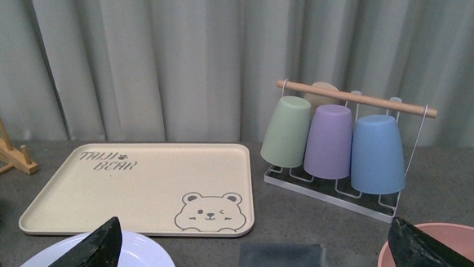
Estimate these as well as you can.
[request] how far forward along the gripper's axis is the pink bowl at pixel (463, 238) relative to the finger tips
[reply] 20.2 cm
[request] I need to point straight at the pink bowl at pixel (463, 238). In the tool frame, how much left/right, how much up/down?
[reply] right: 27.5 cm, down: 20.7 cm
